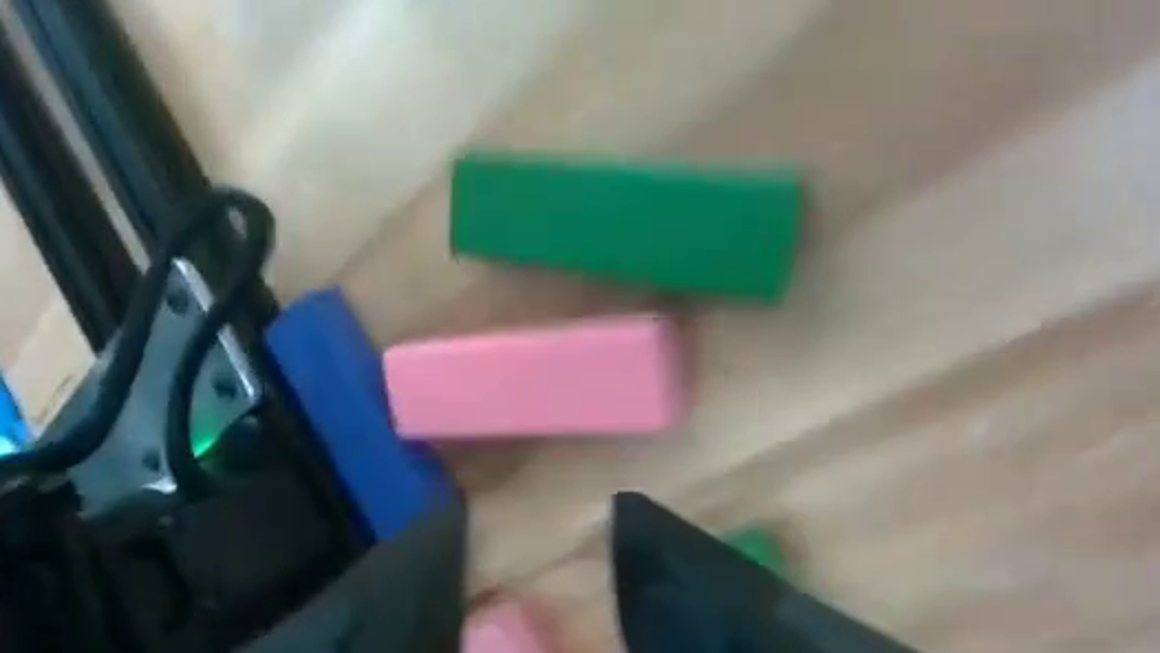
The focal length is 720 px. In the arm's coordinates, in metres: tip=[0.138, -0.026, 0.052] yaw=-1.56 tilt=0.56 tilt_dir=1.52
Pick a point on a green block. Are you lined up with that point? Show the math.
Green block: at (664, 228)
Going straight down, the gripper lands at: (684, 409)
Error right in the image ≈ -0.007 m
Error up in the image ≈ 0.040 m
Image right, in the arm's axes = (cos(yaw), sin(yaw)) = (cos(-1.56), sin(-1.56)) = (0.011, -1.000)
Image up, in the arm's axes = (-sin(yaw), cos(yaw)) = (1.000, 0.011)
Move = error right × image right + error up × image up = -0.007 × (0.011, -1.000) + 0.040 × (1.000, 0.011) = (0.040, 0.007) m
New position = tip + move = (0.138, -0.026) + (0.040, 0.007) = (0.178, -0.019) m
Distance to move = √(0.040² + 0.007²) = 0.041 m
Lined up (within 0.02 m)? 0.041 ≥ 0.02, so no
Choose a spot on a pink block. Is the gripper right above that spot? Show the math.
Pink block: at (576, 378)
Going straight down, the gripper lands at: (684, 409)
Error right in the image ≈ -0.026 m
Error up in the image ≈ 0.004 m
Image right, in the arm's axes = (cos(yaw), sin(yaw)) = (cos(-1.56), sin(-1.56)) = (0.011, -1.000)
Image up, in the arm's axes = (-sin(yaw), cos(yaw)) = (1.000, 0.011)
Move = error right × image right + error up × image up = -0.026 × (0.011, -1.000) + 0.004 × (1.000, 0.011) = (0.004, 0.026) m
New position = tip + move = (0.138, -0.026) + (0.004, 0.026) = (0.142, 0.000) m
Distance to move = √(0.004² + 0.026²) = 0.026 m
Lined up (within 0.02 m)? 0.026 ≥ 0.02, so no
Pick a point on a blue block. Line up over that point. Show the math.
Blue block: at (391, 470)
Going straight down, the gripper lands at: (684, 409)
Error right in the image ≈ -0.080 m
Error up in the image ≈ -0.031 m
Image right, in the arm's axes = (cos(yaw), sin(yaw)) = (cos(-1.56), sin(-1.56)) = (0.011, -1.000)
Image up, in the arm's axes = (-sin(yaw), cos(yaw)) = (1.000, 0.011)
Move = error right × image right + error up × image up = -0.080 × (0.011, -1.000) + (-0.031) × (1.000, 0.011) = (-0.032, 0.080) m
New position = tip + move = (0.138, -0.026) + (-0.032, 0.080) = (0.106, 0.054) m
Distance to move = √((-0.032)² + 0.080²) = 0.086 m
Lined up to begin with (within 0.02 m)? 0.086 ≥ 0.02, so no
